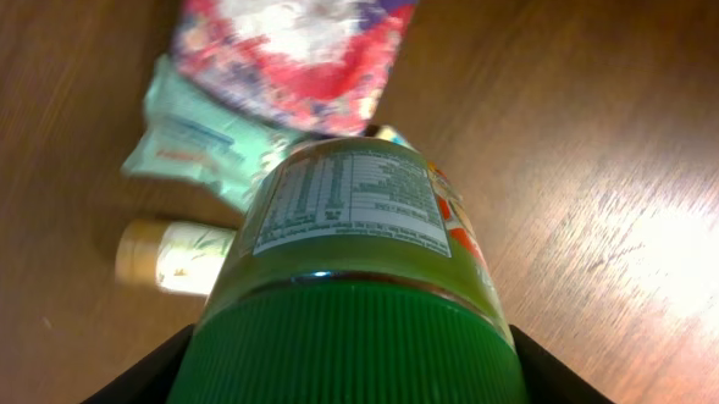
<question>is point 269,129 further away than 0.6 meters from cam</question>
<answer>No</answer>
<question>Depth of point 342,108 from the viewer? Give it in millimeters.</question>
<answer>246</answer>
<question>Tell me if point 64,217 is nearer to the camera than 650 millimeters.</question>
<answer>Yes</answer>
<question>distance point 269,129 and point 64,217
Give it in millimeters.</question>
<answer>191</answer>
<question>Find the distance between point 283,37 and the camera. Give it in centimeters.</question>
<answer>23.6</answer>
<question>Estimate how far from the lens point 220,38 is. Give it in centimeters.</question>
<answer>23.7</answer>
